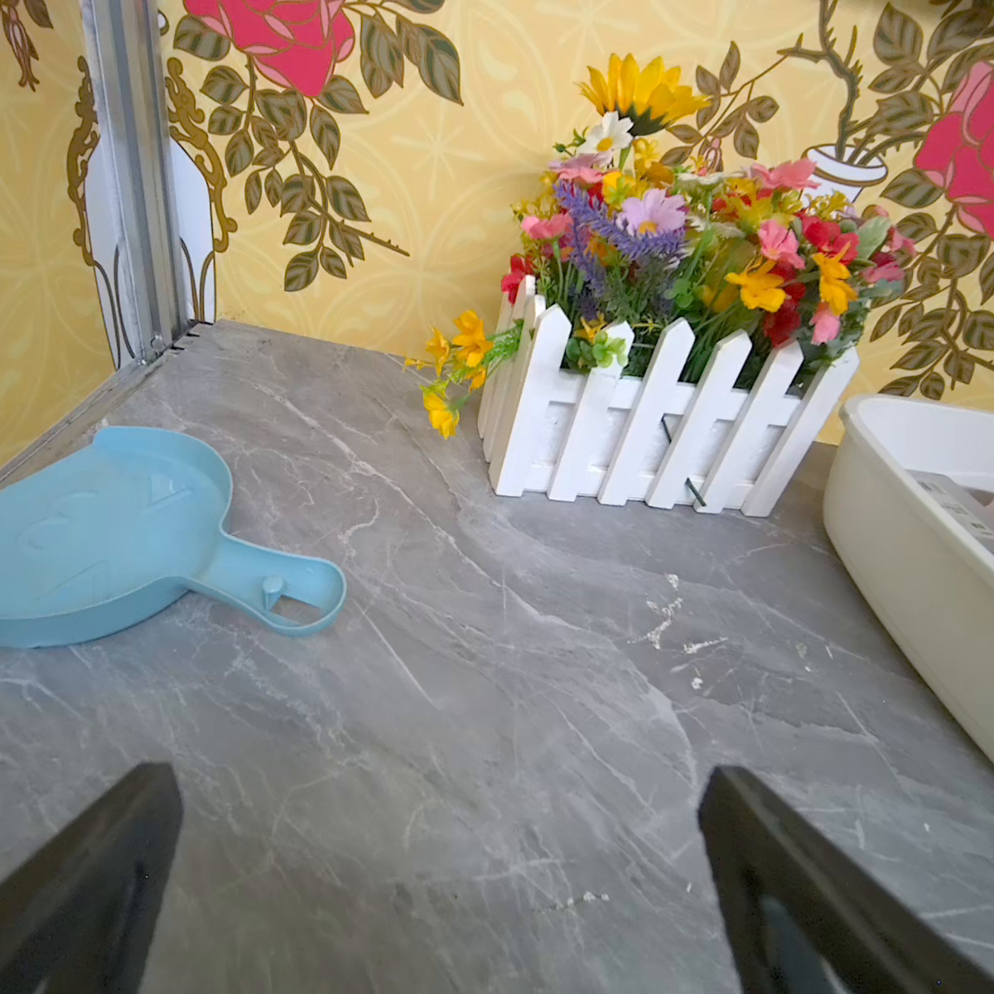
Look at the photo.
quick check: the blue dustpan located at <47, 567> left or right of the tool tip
left
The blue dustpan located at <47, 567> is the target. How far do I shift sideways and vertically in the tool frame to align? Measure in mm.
180 millimetres left, 64 millimetres down
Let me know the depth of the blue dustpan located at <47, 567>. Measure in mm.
~261 millimetres
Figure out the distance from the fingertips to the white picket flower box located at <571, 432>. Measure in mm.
~271 millimetres
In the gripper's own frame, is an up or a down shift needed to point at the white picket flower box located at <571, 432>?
down
